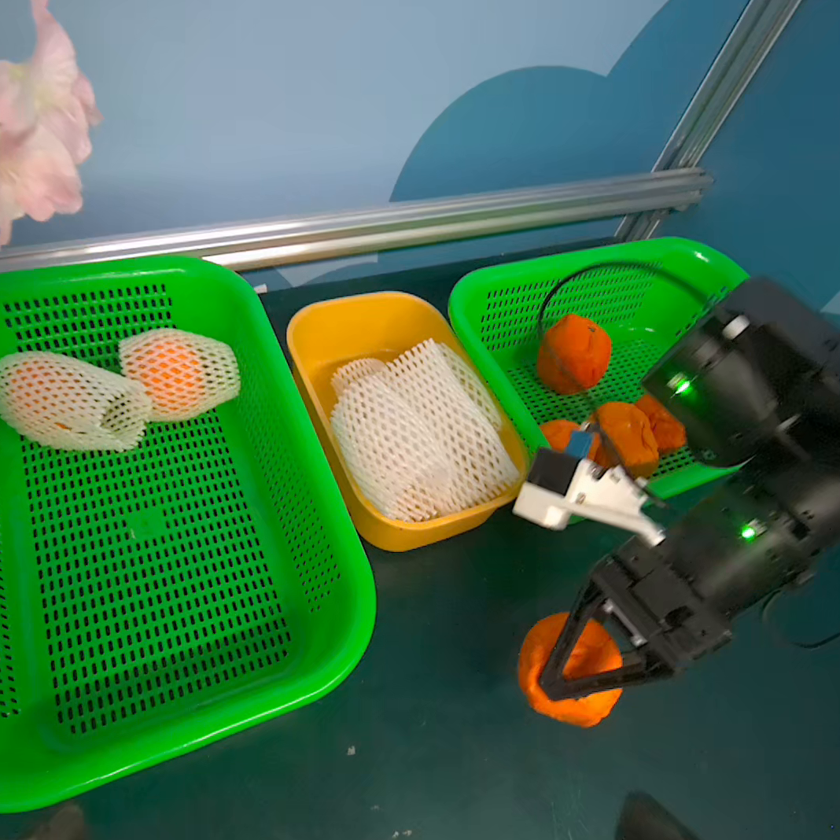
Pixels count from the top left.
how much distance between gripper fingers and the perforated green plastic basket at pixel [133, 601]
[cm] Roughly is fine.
I'd put it at 35 centimetres.
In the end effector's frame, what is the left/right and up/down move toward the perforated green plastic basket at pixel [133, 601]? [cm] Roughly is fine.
The gripper should go 17 centimetres to the left and 16 centimetres down.
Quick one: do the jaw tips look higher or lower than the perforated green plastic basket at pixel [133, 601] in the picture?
The jaw tips are lower in the picture.
